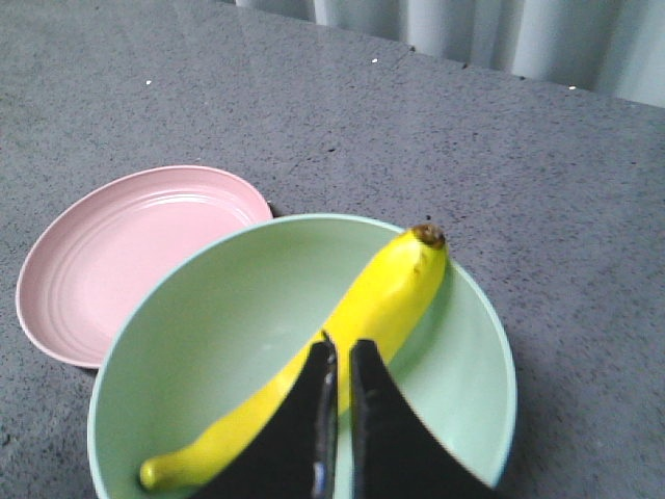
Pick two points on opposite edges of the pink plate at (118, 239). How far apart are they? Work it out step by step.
True span ≈ 19.2 cm
Edge pixels: (28, 335), (219, 170)
Span in pixels = √((219 − 28)² + (335 − 170)²) = 252 px
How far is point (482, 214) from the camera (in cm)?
42.0
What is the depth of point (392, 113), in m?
0.526
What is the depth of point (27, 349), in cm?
37.6
